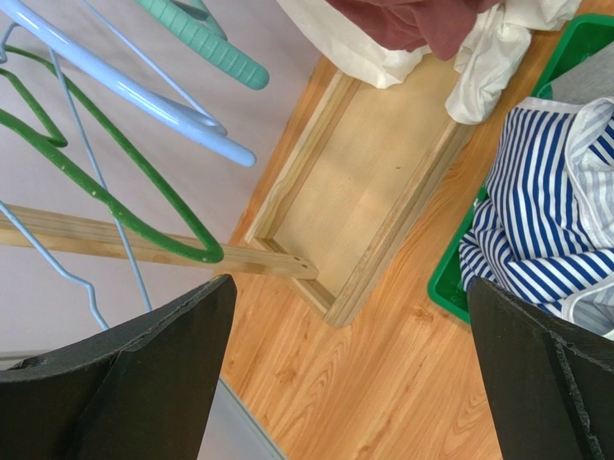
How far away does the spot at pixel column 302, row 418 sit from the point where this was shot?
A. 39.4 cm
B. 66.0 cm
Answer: B
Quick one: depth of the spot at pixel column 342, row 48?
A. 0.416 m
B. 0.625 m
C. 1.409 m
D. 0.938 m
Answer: B
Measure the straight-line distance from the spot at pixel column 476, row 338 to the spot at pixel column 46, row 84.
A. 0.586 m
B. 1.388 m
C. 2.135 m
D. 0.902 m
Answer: A
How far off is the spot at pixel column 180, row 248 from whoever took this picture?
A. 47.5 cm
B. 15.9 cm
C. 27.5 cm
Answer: C
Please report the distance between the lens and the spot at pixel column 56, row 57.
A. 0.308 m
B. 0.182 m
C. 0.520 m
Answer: C
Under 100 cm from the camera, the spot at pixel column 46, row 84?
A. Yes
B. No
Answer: A
